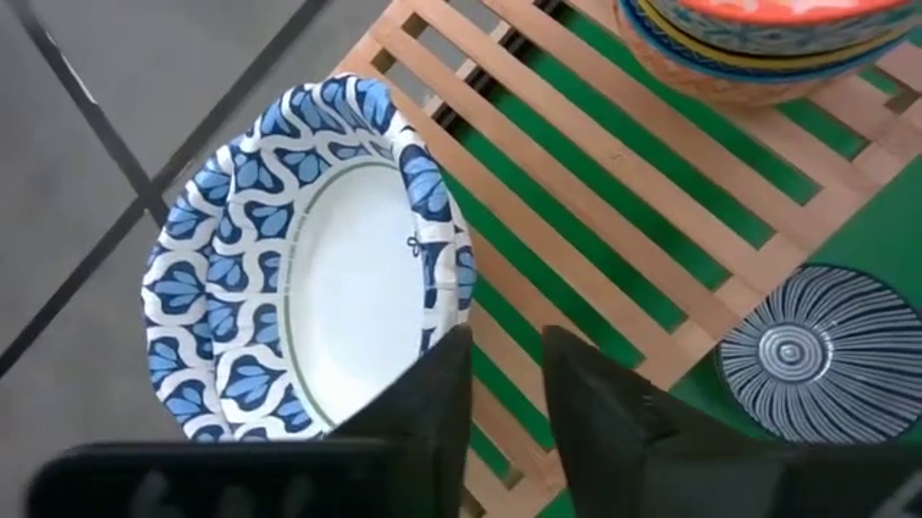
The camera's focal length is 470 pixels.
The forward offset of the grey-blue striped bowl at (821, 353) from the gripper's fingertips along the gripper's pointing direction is 7.7 in.
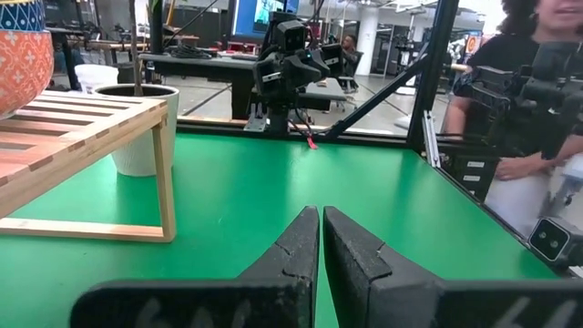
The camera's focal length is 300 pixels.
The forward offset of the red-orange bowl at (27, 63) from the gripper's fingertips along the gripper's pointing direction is 3.9 in.
